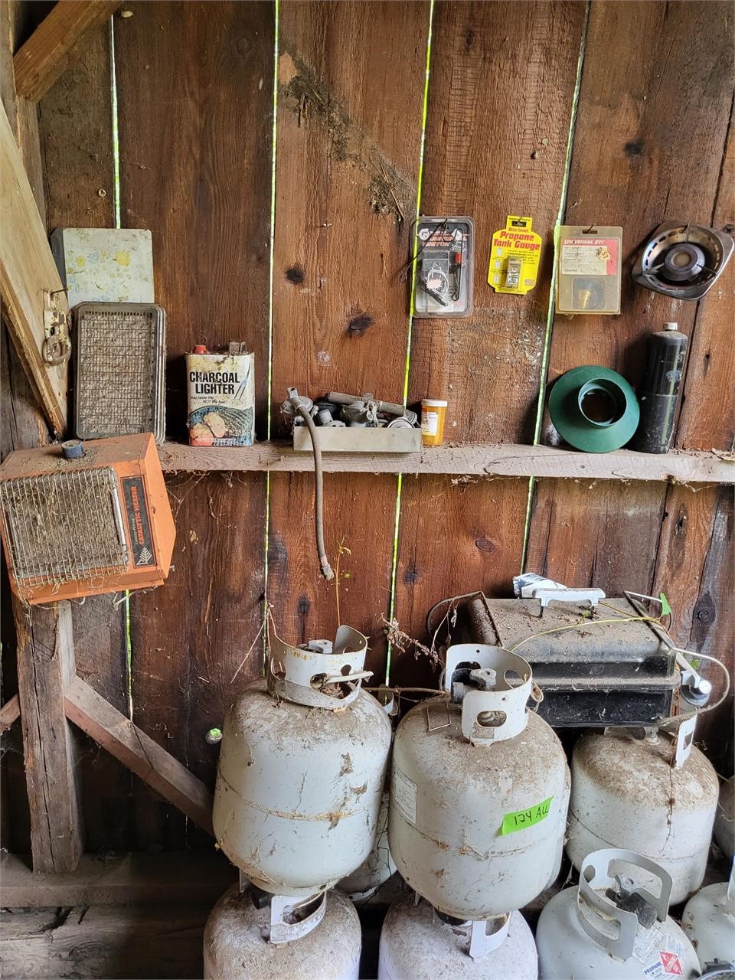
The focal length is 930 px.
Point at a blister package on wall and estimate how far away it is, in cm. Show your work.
Position in the image: (444, 266)
Endpoints: (442, 318), (445, 217)
Span in the image = √((445 − 442)² + (318 − 217)²) = 101 px
True span ≈ 20.0 cm
Depth = focal length × true span / span in the image = 930 × 20.0 / 101 = 184.2 cm
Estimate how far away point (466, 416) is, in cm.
195.1
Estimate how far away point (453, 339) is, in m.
1.906
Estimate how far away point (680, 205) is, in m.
1.861
